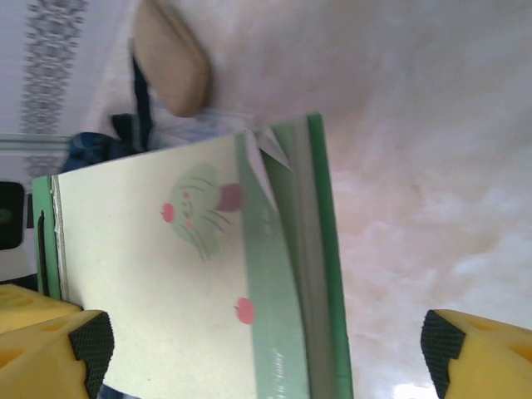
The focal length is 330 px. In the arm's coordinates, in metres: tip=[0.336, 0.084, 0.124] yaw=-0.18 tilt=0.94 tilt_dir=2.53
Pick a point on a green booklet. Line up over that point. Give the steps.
Green booklet: at (202, 243)
Going straight down, the gripper lands at: (268, 326)
Offset right in the image ≈ -0.021 m
Offset up in the image ≈ 0.023 m
Image right, in the arm's axes = (cos(yaw), sin(yaw)) = (cos(-0.18), sin(-0.18)) = (0.984, -0.179)
Image up, in the arm's axes = (-sin(yaw), cos(yaw)) = (0.179, 0.984)
Move = offset right × image right + offset up × image up = -0.021 × (0.984, -0.179) + 0.023 × (0.179, 0.984) = (-0.017, 0.026) m
Target = tip + move = (0.336, 0.084) + (-0.017, 0.026) = (0.319, 0.110) m
Distance to move = √((-0.017)² + 0.026²) = 0.031 m
Already lined up (within 0.02 m)? 0.031 ≥ 0.02, so no
